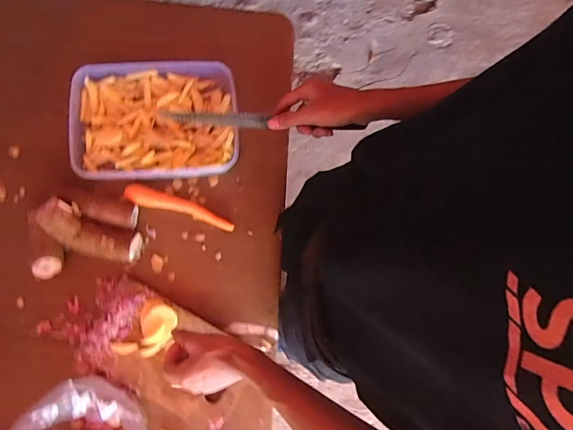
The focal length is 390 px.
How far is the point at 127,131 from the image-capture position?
650 millimetres

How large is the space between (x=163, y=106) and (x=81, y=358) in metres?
0.43

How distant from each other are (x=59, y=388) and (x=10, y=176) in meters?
0.39

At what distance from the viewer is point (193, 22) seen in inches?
27.56

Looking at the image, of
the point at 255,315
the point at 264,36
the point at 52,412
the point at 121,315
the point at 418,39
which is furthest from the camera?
the point at 418,39

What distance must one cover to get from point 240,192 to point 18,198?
0.37m

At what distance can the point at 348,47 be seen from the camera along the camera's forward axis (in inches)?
65.34

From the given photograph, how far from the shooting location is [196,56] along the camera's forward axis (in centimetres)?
73.3

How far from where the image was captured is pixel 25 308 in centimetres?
59.2

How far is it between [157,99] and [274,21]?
10.62 inches

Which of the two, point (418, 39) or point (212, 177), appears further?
point (418, 39)

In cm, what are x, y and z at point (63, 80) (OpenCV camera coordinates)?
(-41.4, -24.8, 69.3)

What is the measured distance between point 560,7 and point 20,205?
2.16 m

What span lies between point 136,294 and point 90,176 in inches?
7.96

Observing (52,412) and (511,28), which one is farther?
(511,28)

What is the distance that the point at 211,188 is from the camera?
0.67 metres

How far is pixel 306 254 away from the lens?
45.7 cm

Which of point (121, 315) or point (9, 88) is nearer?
point (121, 315)

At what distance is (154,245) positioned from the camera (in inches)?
24.95

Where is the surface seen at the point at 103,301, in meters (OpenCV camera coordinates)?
(-0.294, 0.139, 0.608)

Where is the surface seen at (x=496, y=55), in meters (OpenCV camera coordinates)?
(0.862, -0.664, 1.728)

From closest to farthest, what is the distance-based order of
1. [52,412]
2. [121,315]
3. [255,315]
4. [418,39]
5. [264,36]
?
1. [52,412]
2. [121,315]
3. [255,315]
4. [264,36]
5. [418,39]

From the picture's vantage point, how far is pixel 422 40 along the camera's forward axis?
1.71 meters
